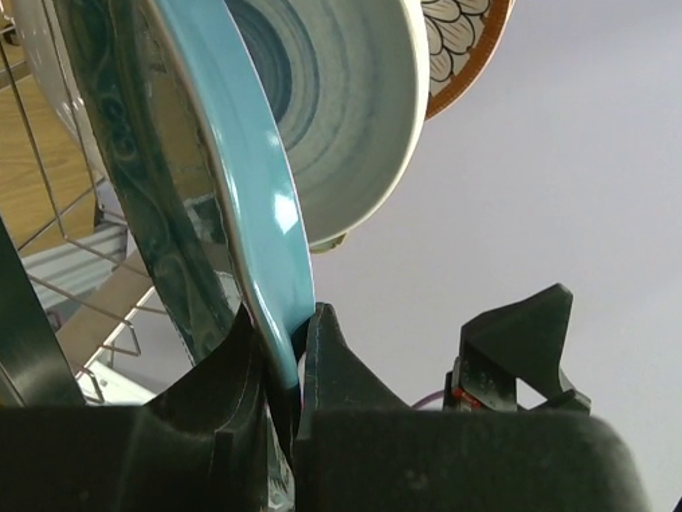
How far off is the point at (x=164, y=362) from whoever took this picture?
870 mm
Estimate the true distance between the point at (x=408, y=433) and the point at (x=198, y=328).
121 mm
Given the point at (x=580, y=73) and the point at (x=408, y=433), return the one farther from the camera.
the point at (x=580, y=73)
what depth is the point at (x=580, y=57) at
612 mm
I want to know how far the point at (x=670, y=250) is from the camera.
661 mm
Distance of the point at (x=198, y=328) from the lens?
146 mm
